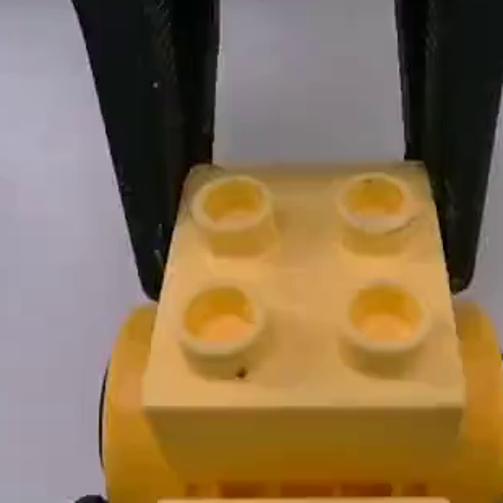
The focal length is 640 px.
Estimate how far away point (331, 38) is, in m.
0.215
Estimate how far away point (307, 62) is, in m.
0.206
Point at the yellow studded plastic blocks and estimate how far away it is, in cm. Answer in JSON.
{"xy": [302, 369], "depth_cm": 6.8}
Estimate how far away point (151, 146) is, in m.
0.079
